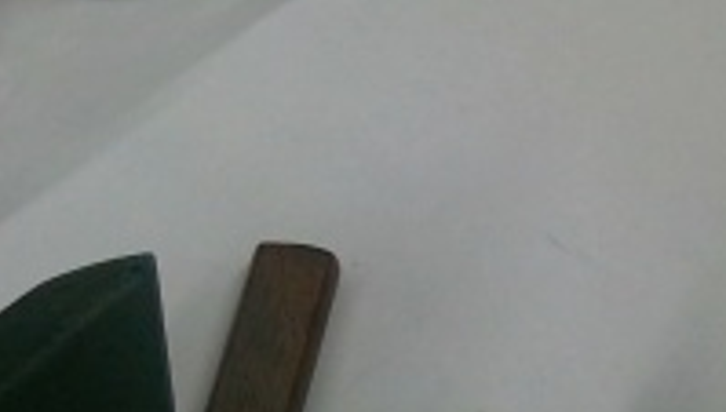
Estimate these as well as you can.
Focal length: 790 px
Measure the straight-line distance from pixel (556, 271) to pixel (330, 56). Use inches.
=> 3.2 inches
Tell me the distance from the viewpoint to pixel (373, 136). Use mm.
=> 185 millimetres
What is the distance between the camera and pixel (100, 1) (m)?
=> 0.213 metres
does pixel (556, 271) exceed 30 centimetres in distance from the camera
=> no
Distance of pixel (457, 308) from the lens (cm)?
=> 15.5 centimetres
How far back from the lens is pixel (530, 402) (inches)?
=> 5.6 inches
